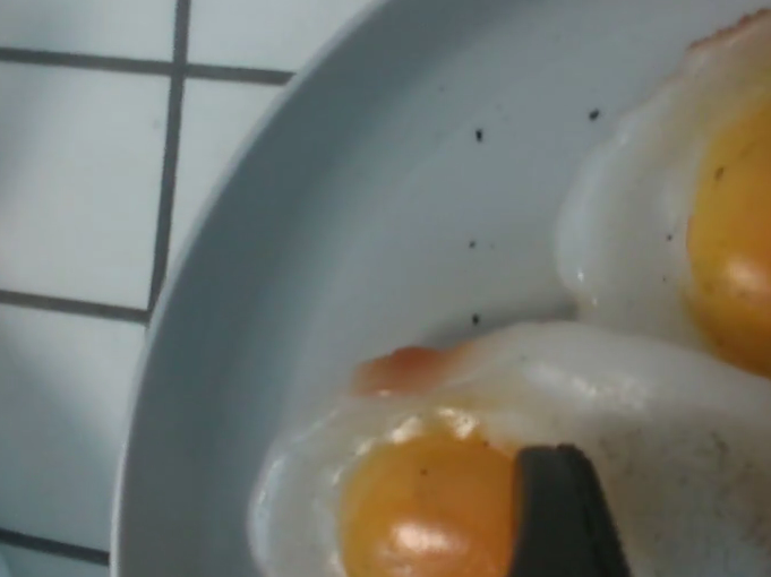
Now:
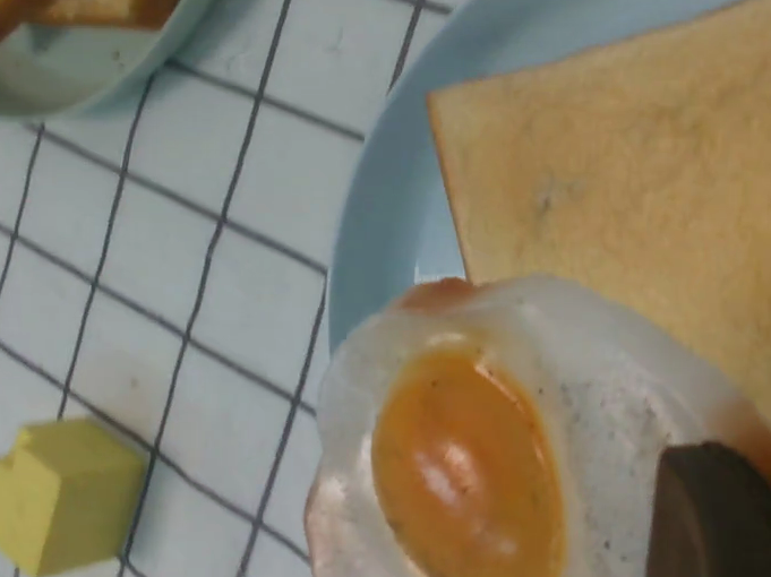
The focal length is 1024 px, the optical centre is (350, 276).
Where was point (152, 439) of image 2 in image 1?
out of view
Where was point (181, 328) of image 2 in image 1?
out of view
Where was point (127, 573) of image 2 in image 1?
out of view
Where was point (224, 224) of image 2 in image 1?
out of view
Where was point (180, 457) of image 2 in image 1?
out of view
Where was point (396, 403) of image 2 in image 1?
moved
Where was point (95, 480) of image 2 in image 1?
out of view
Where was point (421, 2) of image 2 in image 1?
out of view
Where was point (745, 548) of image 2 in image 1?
on the gripper
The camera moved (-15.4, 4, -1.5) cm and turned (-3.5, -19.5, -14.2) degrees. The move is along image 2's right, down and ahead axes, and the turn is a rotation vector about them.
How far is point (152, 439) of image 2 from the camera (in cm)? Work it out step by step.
Match in image 1: out of view, so can't triangulate
Depth by eye ≈ 34.9 cm
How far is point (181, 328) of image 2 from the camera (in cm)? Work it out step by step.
Match in image 1: out of view, so can't triangulate
Depth by eye ≈ 34.3 cm
